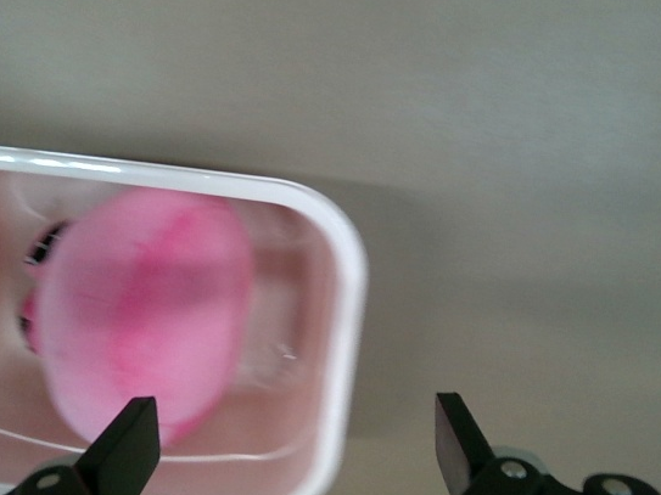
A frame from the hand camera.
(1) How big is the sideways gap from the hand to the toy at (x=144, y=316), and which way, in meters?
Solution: left: 0.100 meters
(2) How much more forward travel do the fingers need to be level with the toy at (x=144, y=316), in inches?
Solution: 4.8 inches
